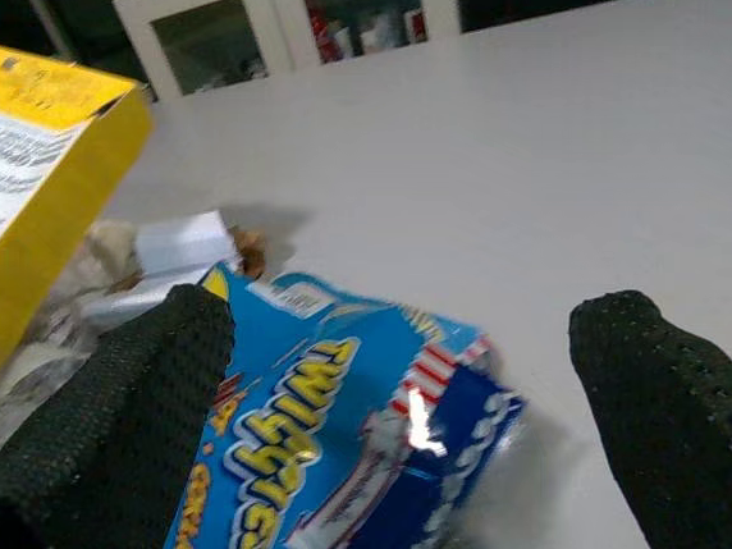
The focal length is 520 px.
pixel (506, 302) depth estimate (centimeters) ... 21
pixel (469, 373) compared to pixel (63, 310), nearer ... pixel (469, 373)
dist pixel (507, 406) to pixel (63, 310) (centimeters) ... 21
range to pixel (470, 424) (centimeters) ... 14
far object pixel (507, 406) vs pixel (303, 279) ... pixel (303, 279)
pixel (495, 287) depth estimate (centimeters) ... 22
